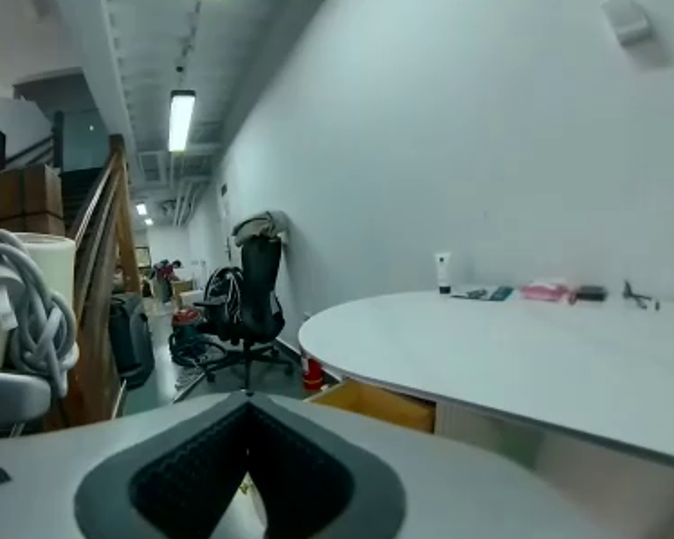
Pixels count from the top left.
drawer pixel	(382, 404)
